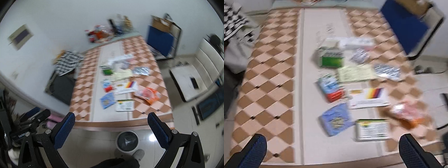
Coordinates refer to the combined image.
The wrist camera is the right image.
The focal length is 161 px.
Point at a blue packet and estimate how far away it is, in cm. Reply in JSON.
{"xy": [336, 120], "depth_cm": 44.7}
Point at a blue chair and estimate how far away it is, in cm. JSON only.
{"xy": [406, 31], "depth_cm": 104.6}
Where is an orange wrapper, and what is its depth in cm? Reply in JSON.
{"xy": [407, 112], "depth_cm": 46.6}
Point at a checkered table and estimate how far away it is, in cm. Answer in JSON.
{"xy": [268, 77], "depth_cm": 53.9}
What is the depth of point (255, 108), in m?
0.47
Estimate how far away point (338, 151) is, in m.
0.41
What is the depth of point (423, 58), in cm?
171.4
